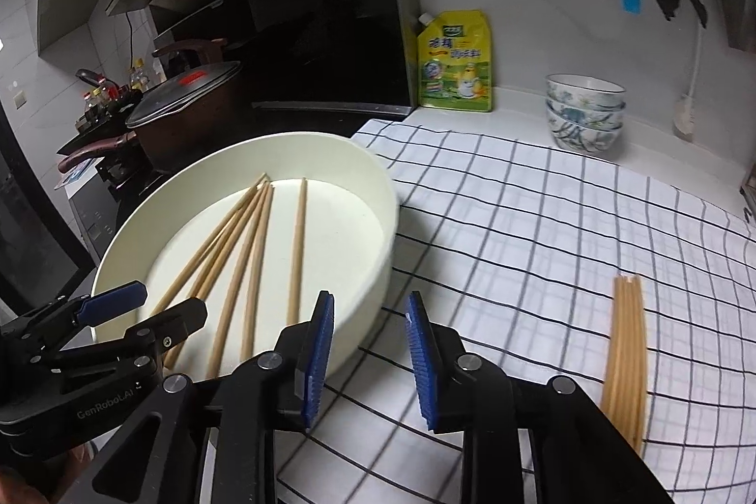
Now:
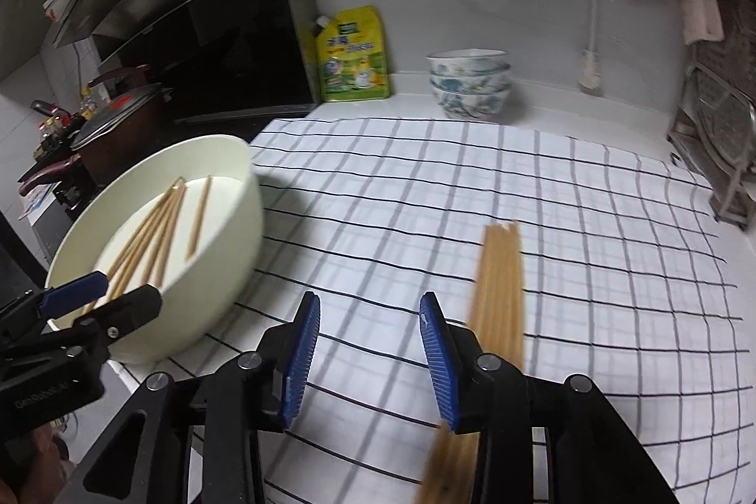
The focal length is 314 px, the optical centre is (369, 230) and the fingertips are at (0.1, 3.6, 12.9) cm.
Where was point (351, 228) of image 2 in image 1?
[487, 267]
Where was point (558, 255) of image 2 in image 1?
[669, 312]
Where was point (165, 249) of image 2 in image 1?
[257, 255]
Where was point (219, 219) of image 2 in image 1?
[325, 234]
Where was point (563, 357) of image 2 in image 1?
[671, 413]
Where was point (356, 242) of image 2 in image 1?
[495, 285]
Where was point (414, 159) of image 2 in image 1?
[538, 191]
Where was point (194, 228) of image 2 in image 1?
[297, 239]
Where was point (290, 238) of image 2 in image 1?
[417, 270]
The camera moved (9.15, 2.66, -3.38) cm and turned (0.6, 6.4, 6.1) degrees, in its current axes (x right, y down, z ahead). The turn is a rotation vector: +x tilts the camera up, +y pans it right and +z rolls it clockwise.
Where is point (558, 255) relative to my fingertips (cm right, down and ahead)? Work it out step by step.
Same point in image 1: (669, 312)
Lens distortion: too large to triangulate
Depth by eye: about 23.7 cm
Right of the camera: about 16.5 cm
Down from the camera: about 2.1 cm
From the fingertips = (right, down, depth) - fingertips = (16.5, 2.1, 23.7) - (0.1, 3.6, 12.9) = (16.4, -1.5, 10.8) cm
Between the fingers? no
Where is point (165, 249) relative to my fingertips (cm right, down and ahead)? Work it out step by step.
Same point in image 1: (257, 255)
Lens distortion: too large to triangulate
Depth by eye: about 28.2 cm
Right of the camera: about -21.7 cm
Down from the camera: about 2.0 cm
From the fingertips = (right, down, depth) - fingertips = (-21.7, 2.0, 28.2) - (0.1, 3.6, 12.9) = (-21.8, -1.6, 15.3) cm
Between the fingers? no
